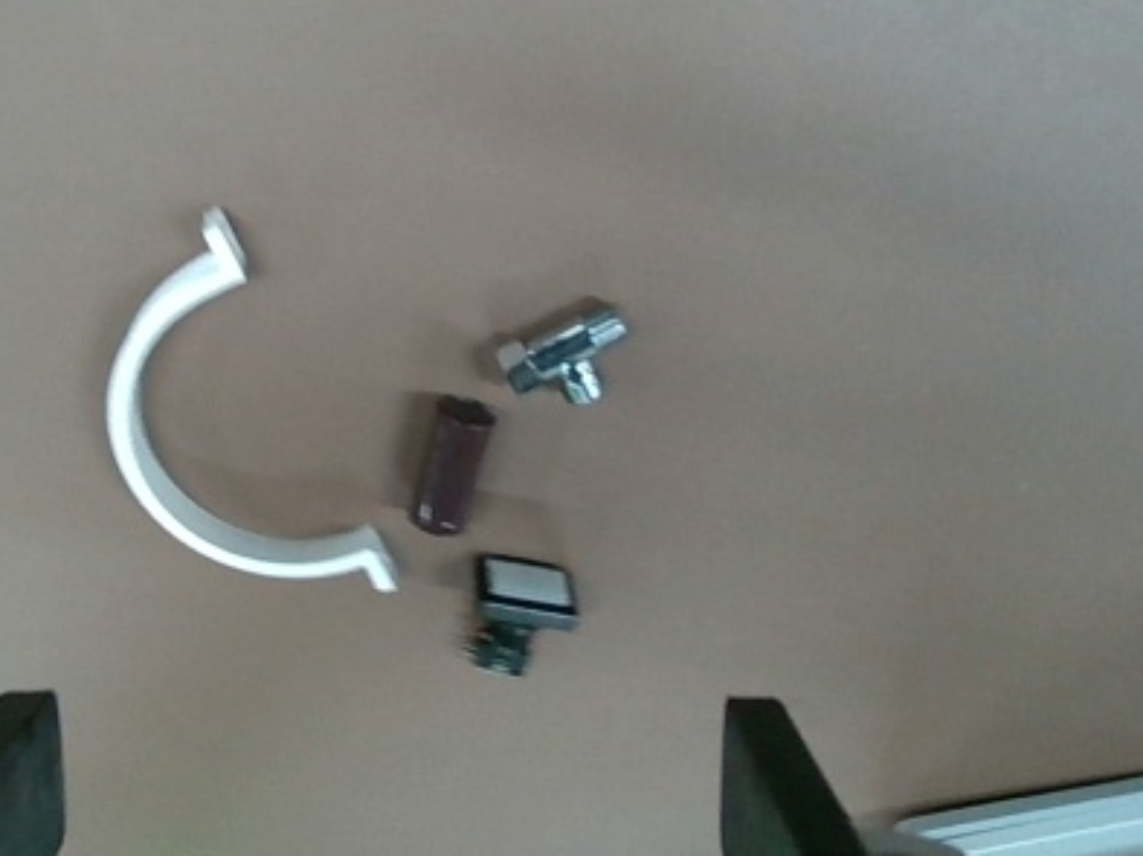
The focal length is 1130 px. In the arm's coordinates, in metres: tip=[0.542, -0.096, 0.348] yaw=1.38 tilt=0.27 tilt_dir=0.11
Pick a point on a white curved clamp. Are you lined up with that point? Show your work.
White curved clamp: at (216, 271)
Spot straight below the gripper: (369, 202)
Gap right in the image ≈ -0.068 m
Gap up in the image ≈ -0.024 m
Image right, in the arm's axes = (cos(yaw), sin(yaw)) = (cos(1.38), sin(1.38)) = (0.190, 0.982)
Image up, in the arm's axes = (-sin(yaw), cos(yaw)) = (-0.982, 0.190)
Move = gap right × image right + gap up × image up = -0.068 × (0.190, 0.982) + (-0.024) × (-0.982, 0.190) = (0.011, -0.071) m
Goal = tip + move = (0.542, -0.096) + (0.011, -0.071) = (0.553, -0.167) m
Length of the move = √(0.011² + (-0.071)²) = 0.072 m
Lined up (within 0.02 m)? 0.072 ≥ 0.02, so no
